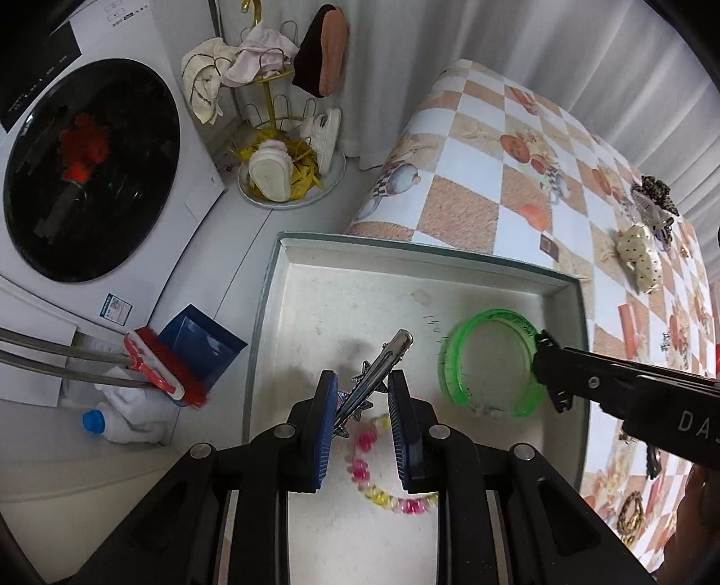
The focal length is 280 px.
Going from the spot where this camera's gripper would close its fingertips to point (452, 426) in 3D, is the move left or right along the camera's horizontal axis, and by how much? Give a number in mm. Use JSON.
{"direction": "right", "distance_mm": 56}

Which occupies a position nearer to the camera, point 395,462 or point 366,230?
point 395,462

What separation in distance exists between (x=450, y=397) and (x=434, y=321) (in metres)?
0.049

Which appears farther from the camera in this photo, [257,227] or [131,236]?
[257,227]

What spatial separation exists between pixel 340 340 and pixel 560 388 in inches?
4.95

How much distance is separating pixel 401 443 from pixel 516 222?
218 mm

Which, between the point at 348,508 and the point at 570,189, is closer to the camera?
the point at 348,508

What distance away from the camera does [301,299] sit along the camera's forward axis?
174mm

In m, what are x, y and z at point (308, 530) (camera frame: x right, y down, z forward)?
(-0.034, 0.139, 0.130)

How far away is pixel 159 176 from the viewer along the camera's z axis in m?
0.511

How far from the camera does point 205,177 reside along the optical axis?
0.703 m

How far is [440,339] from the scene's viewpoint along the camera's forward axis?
17.1cm

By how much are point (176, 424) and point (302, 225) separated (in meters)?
0.740

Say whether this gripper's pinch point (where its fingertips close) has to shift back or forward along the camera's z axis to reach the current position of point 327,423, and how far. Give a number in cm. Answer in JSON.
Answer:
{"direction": "back", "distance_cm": 4.2}

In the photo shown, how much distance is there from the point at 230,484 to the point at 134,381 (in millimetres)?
661

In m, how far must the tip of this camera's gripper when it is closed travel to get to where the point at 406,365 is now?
0.043

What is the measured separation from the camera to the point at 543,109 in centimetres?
31.0

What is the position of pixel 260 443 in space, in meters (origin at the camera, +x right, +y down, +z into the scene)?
(-0.031, 0.041, 0.073)

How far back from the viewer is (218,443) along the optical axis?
0.636 m

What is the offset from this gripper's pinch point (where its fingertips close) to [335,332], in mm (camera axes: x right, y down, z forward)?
(-17, -20, 38)

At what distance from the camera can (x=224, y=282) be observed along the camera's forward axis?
2.530 ft

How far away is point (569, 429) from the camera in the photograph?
14.3 cm

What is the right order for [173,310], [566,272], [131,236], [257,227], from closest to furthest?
[566,272]
[131,236]
[173,310]
[257,227]

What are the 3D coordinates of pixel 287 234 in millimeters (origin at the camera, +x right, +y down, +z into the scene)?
(-42, -41, 149)

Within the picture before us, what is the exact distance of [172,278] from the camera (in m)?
0.751

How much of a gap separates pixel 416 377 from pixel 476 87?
16.39 inches

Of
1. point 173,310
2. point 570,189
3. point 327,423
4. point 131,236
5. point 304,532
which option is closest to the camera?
point 327,423
